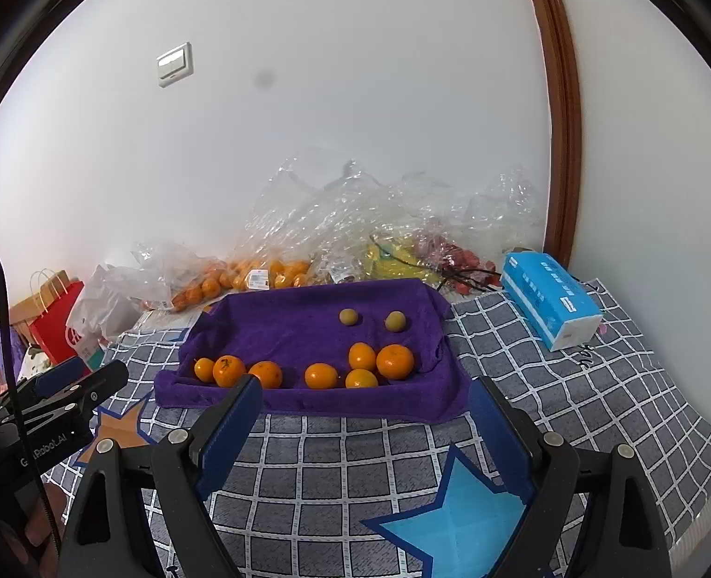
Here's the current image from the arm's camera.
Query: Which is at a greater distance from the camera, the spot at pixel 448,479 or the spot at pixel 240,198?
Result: the spot at pixel 240,198
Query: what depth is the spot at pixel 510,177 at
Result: 19.7 in
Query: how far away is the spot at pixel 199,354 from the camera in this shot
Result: 13.9 in
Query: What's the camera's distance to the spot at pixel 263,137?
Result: 18.8 in
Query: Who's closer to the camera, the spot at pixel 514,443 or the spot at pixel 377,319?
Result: the spot at pixel 514,443
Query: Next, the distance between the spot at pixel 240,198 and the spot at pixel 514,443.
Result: 23.5 in
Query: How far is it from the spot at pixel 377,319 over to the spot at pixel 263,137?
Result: 15.8 in
